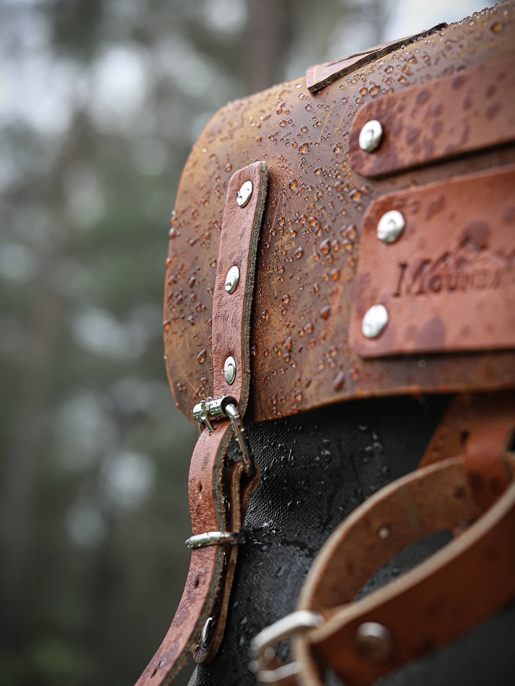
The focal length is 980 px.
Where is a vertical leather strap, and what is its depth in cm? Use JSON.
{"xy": [241, 297], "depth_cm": 33.8}
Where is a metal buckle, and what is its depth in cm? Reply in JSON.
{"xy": [232, 417], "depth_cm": 32.9}
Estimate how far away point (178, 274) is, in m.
0.378
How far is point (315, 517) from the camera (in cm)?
32.5
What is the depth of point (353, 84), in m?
0.337
